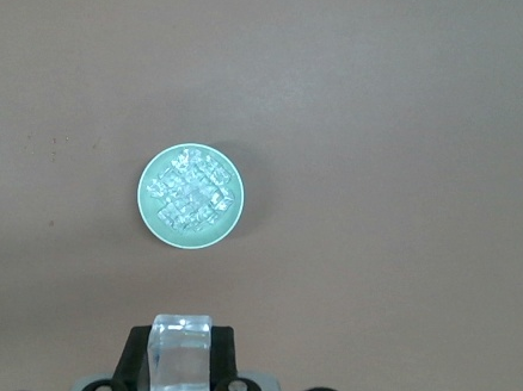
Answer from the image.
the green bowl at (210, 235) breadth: 13.5 centimeters
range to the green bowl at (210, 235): 60.2 centimeters
